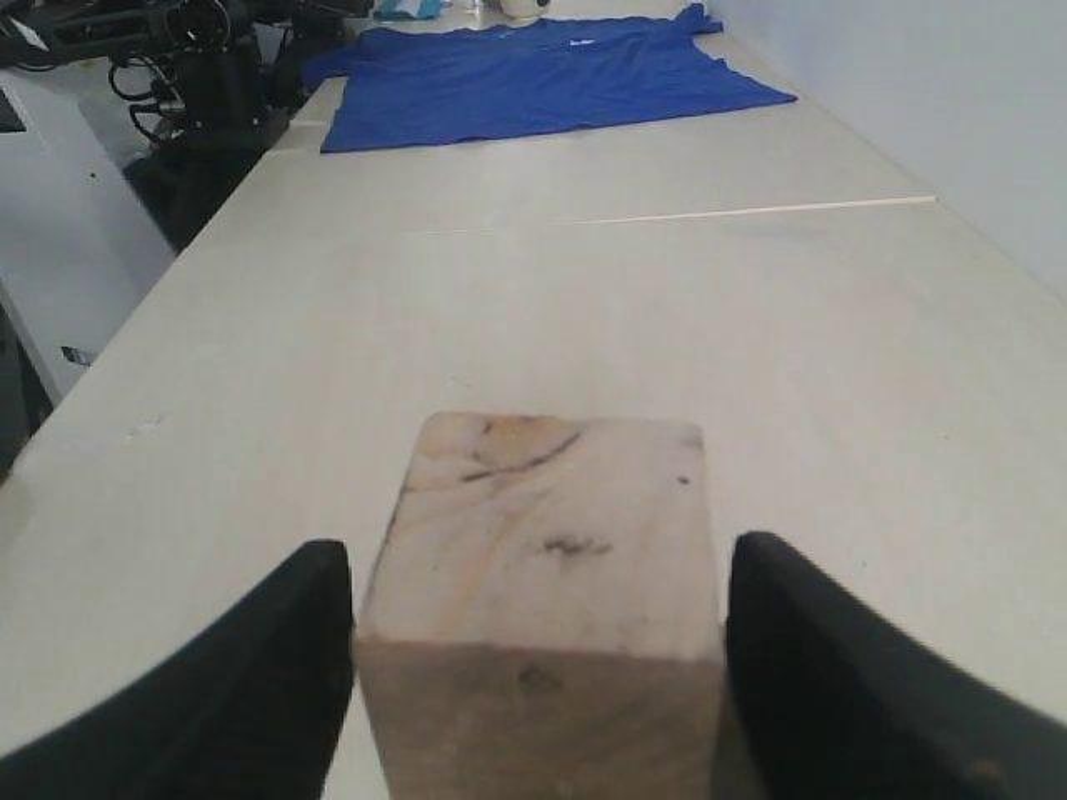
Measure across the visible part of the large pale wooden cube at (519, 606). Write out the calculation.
Physical size ~ 3.8 cm
Endpoints: (364, 606), (716, 606)
Apparent size = 716 - 364 = 352 px
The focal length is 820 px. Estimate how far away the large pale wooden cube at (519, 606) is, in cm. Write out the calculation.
Depth = focal length * physical size / apparent size = 820 * 3.8 / 352 = 8.9 cm
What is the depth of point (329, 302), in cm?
65.7
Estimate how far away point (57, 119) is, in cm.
113.9
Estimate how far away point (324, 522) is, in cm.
43.8
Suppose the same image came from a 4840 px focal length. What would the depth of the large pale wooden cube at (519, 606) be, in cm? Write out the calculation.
Depth = focal length * physical size / apparent size = 4840 * 3.8 / 352 = 52.2 cm
